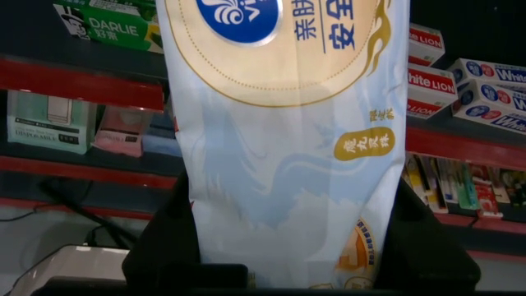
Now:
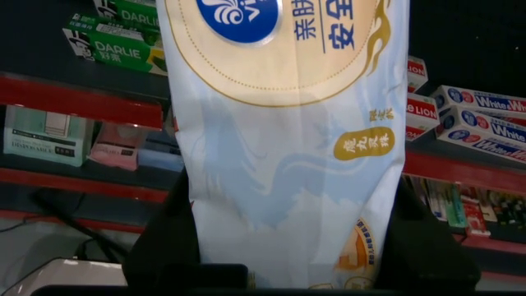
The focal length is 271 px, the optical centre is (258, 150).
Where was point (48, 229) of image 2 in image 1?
[59, 217]
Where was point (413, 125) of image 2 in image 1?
[429, 101]
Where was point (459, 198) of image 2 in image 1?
[471, 180]
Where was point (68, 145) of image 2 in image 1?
[72, 133]
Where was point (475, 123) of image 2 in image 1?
[496, 98]
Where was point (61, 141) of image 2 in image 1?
[64, 128]
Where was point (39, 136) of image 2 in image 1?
[42, 124]
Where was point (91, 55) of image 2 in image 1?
[86, 33]
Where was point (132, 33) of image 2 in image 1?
[128, 8]
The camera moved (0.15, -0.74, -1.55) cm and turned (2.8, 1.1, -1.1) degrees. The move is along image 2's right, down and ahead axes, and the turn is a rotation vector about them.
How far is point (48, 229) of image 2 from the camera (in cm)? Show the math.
Match in image 1: (59, 217)
Lens distortion: small
Without the rotation = (59, 217) rotated by (-2.8, -1.1, 1.1) degrees = (47, 228)
Parallax in x = 47 − 48 = -1 px, too small to triangulate
Depth by eye ≈ 105.9 cm
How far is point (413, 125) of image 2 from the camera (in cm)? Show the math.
Match in image 1: (429, 101)
Lens distortion: small
Without the rotation = (429, 101) rotated by (-2.8, -1.1, 1.1) degrees = (421, 118)
Parallax in x = 421 − 413 = 8 px, too small to triangulate
Depth by eye ≈ 35.8 cm
